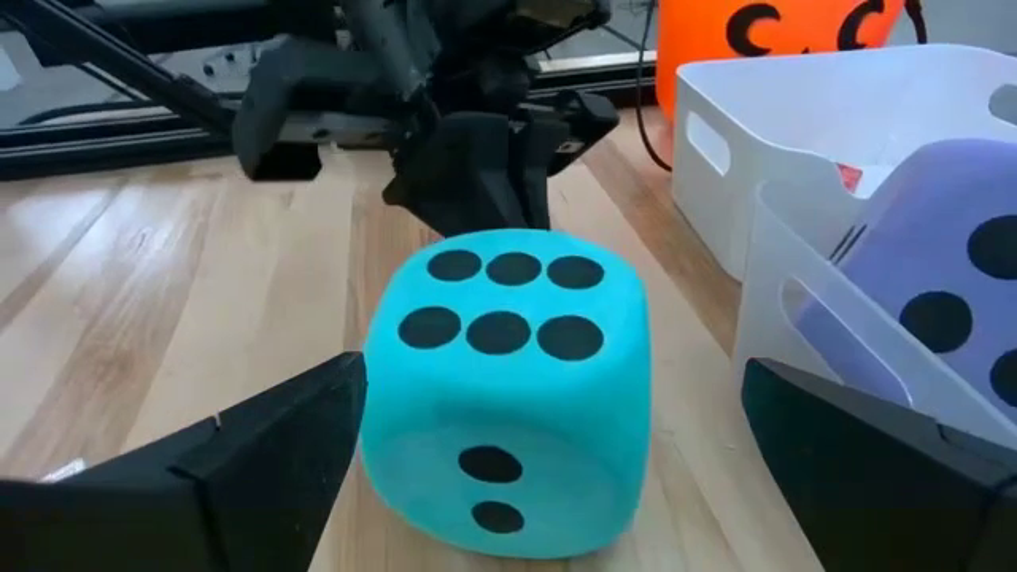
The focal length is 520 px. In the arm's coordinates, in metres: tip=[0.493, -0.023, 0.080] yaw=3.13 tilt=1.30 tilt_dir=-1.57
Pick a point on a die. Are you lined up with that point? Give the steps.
Die: pixel (506, 428)
Spot straight below the gripper: (559, 455)
Offset right in the image ≈ -0.013 m
Offset up in the image ≈ 0.005 m
Image right, in the arm's axes = (cos(yaw), sin(yaw)) = (cos(3.13), sin(3.13)) = (-1.000, 0.012)
Image up, in the arm's axes = (-sin(yaw), cos(yaw)) = (-0.012, -1.000)
Move = offset right × image right + offset up × image up = -0.013 × (-1.000, 0.012) + 0.005 × (-0.012, -1.000) = (0.013, -0.005) m
Target = tip + move = (0.493, -0.023) + (0.013, -0.005) = (0.506, -0.028) m
Length of the move = √(0.013² + (-0.005)²) = 0.014 m
Lined up (within 0.02 m)? 0.014 < 0.02, so yes
